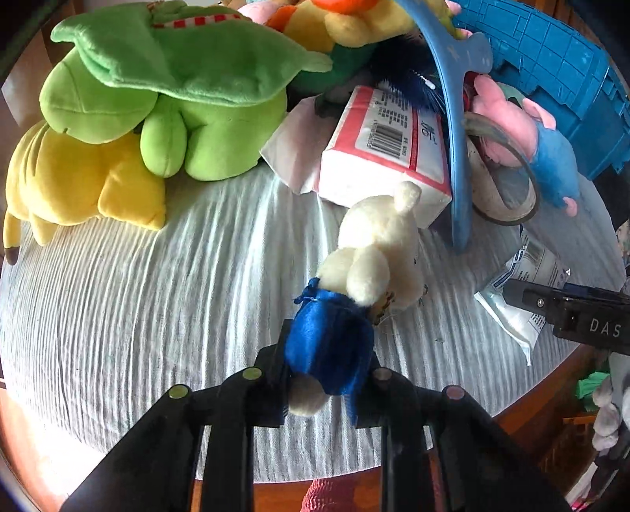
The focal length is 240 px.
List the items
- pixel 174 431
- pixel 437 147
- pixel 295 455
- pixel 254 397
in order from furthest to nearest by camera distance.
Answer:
pixel 437 147, pixel 295 455, pixel 254 397, pixel 174 431

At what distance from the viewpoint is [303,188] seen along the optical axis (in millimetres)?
184

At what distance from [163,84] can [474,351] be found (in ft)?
0.809

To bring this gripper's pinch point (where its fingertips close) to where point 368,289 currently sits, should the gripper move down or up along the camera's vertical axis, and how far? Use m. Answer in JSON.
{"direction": "up", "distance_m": 0.026}

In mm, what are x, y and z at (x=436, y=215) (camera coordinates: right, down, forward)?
(87, -36, 155)

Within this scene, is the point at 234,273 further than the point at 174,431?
Yes

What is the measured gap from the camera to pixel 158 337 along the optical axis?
137 millimetres

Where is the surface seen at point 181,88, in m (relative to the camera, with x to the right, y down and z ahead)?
(-0.064, -0.087, 0.081)

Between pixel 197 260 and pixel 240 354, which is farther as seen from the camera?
pixel 197 260

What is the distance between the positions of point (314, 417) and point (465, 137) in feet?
0.690

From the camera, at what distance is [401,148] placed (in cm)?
13.8

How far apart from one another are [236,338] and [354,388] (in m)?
0.090

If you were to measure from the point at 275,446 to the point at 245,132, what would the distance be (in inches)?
8.27

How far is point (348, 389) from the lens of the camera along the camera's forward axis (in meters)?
0.078

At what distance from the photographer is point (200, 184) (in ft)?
0.624

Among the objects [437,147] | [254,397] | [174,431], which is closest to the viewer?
[174,431]

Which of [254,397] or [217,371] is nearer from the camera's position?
[254,397]

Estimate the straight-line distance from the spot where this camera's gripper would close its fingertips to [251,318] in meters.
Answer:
0.042

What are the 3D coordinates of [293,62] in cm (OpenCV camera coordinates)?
(-1.2, -11.7, 10.3)

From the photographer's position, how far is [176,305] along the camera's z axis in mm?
147

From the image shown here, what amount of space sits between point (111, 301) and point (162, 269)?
0.188 ft

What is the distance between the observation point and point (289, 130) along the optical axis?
16.9 centimetres

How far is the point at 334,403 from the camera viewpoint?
127mm

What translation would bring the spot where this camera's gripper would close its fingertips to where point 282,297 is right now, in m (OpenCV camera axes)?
(-0.020, -0.015, 0.022)

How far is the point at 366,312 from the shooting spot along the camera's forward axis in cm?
9.1

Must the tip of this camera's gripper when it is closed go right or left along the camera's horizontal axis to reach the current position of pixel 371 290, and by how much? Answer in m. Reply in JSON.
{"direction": "right", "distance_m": 0.021}

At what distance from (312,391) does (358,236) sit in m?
0.067
